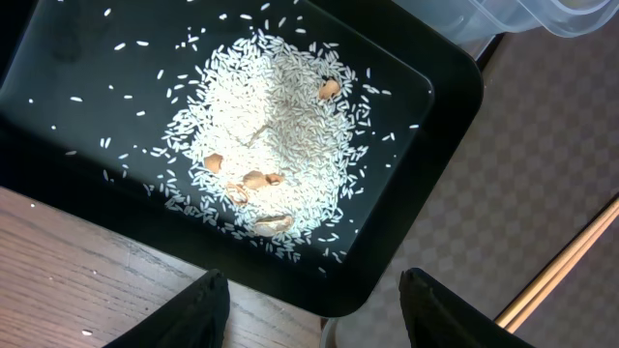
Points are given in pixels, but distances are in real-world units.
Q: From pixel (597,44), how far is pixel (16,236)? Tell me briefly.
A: About 43.8 cm, straight-line.
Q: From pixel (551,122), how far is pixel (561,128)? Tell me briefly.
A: About 1.1 cm, straight-line.
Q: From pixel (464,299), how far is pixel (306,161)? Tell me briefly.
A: About 18.0 cm, straight-line.
